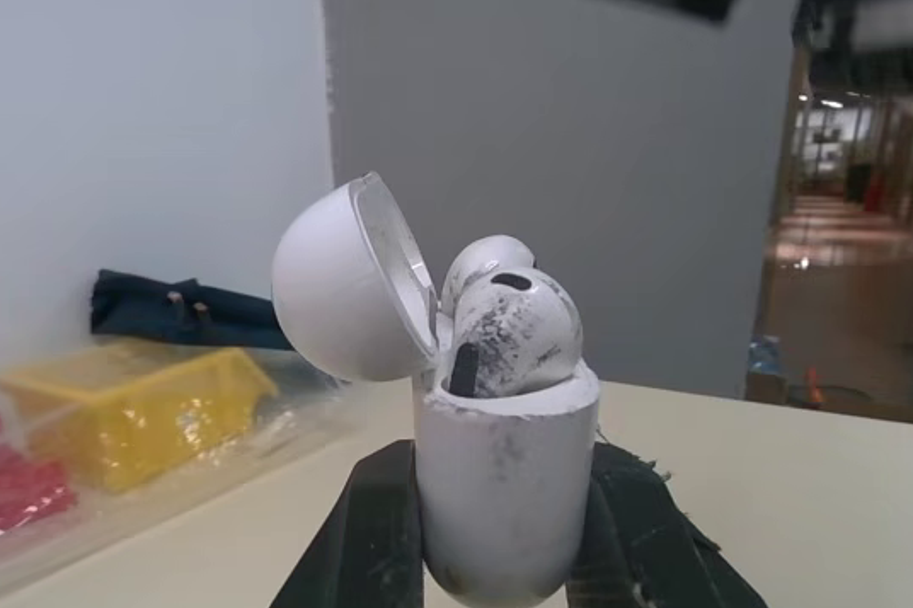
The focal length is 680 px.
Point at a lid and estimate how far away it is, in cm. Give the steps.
Position in the image: (344, 281)
Edges: (313, 205), (390, 379)
Size in pixels = √((390 − 313)² + (379 − 205)²) = 190 px
Physical size ≈ 2.1 cm
Depth = focal length × physical size ÷ size in pixels = 680 × 2.1 ÷ 190 = 7.5 cm
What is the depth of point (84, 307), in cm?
61.9
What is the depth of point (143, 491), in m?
0.444
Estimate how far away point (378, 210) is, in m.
0.074
